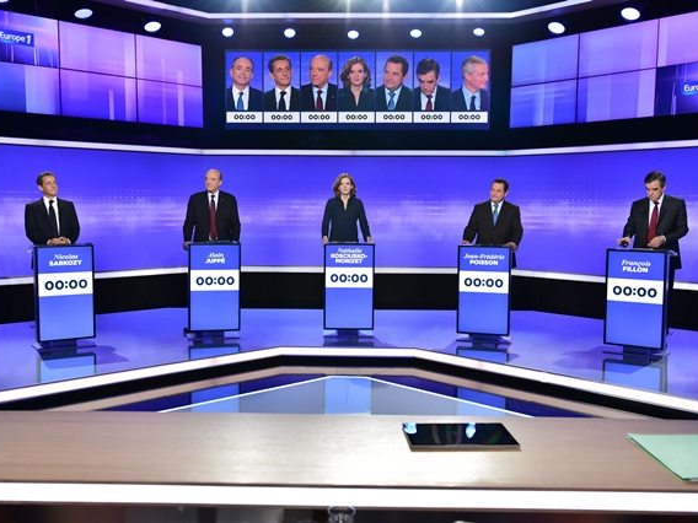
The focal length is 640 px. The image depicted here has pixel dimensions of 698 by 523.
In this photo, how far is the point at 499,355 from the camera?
196 inches

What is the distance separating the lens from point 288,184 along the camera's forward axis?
7.22 metres

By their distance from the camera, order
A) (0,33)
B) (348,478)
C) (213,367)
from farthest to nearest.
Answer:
(0,33), (213,367), (348,478)

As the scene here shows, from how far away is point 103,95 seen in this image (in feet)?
21.3

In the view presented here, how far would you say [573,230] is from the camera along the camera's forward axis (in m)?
6.80

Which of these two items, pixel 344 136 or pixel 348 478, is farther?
pixel 344 136

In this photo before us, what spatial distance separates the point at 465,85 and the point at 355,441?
5984 mm

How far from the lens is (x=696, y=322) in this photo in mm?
5979

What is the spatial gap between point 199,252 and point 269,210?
6.58ft

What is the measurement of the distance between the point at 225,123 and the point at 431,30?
2438mm

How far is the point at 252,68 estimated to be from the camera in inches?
272

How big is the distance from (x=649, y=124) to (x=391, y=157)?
261 cm

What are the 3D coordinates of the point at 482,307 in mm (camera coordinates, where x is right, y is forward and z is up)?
(1120, 5368, -387)

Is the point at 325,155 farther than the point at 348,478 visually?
Yes

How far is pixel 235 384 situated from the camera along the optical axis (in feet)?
15.0

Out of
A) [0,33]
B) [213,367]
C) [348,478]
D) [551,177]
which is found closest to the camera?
[348,478]

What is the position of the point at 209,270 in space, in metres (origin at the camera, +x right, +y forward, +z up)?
(-1.18, 5.36, -0.08)

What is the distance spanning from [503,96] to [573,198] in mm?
1325

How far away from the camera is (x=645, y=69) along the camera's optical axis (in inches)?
240

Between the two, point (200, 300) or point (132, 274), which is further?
point (132, 274)

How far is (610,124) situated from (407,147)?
2.04 metres

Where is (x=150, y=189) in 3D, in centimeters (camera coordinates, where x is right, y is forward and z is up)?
(-220, 702, 80)

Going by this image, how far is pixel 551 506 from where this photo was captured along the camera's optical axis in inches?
49.8
